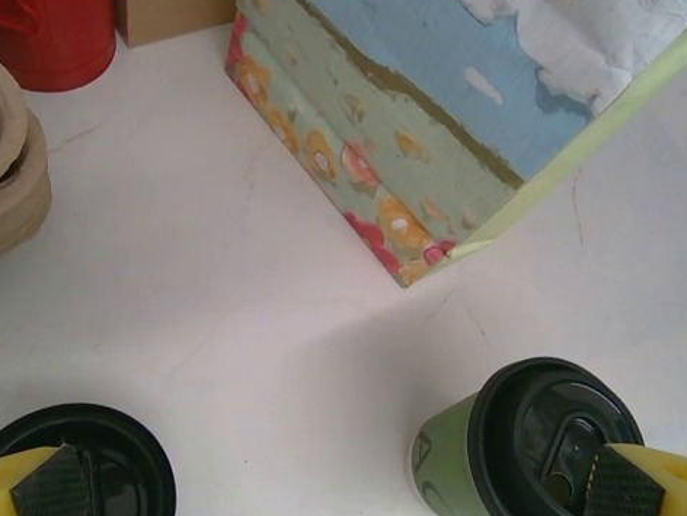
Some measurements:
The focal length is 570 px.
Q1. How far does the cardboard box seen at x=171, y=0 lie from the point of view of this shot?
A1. Measured from the camera, the cardboard box seen at x=171, y=0 is 387 millimeters away.

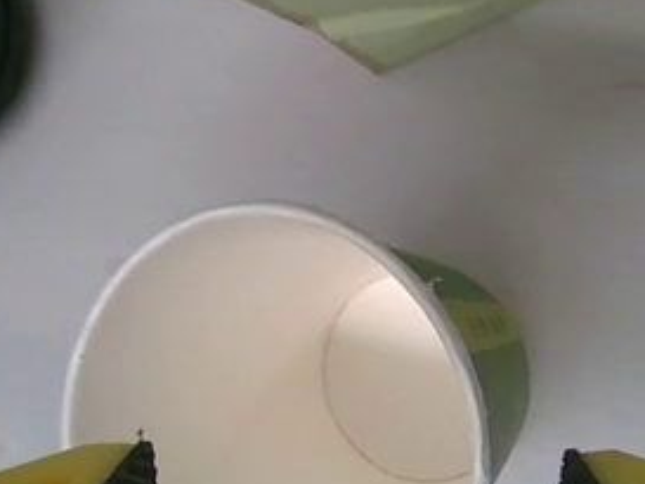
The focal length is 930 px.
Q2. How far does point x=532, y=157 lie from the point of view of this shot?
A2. Measured from the camera, point x=532, y=157 is 264 millimeters away.

